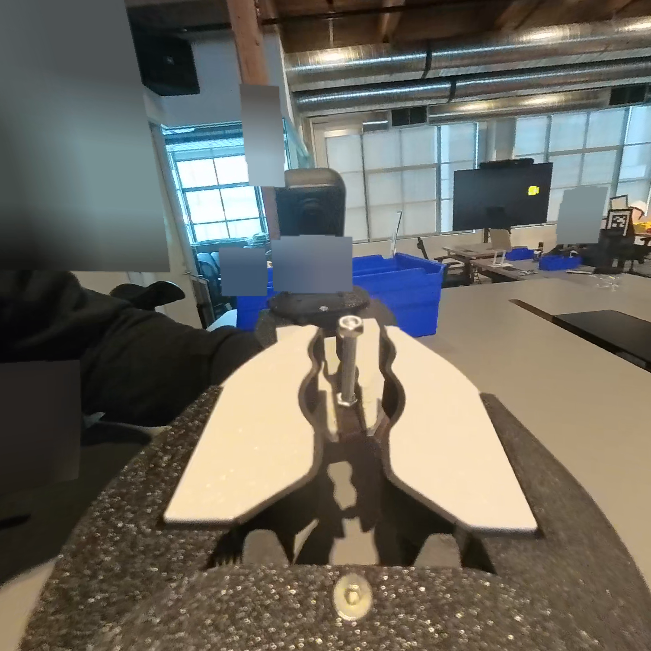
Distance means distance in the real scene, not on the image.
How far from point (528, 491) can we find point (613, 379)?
14.36 inches

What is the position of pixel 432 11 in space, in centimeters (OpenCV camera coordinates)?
(114.6, -322.8, 382.5)

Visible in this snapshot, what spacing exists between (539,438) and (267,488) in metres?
0.269

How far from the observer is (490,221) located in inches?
143.60

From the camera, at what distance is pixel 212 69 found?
3993 millimetres

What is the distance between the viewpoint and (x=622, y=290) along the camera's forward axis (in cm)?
224.9

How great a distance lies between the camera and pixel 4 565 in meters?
0.215

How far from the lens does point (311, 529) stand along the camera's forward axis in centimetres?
20.6

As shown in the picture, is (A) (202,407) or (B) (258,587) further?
(A) (202,407)

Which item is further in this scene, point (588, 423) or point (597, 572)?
point (588, 423)

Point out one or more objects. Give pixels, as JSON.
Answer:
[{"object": "dark monitor", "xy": [501, 195]}]

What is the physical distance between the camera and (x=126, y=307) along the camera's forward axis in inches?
14.98

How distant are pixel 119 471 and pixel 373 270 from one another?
1.696 feet

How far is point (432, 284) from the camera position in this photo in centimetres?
47.6

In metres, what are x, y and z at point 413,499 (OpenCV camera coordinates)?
(0.017, 0.034, 0.063)

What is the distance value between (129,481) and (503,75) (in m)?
6.128

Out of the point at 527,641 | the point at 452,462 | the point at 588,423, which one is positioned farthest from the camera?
the point at 588,423

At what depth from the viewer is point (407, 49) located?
4.068 metres
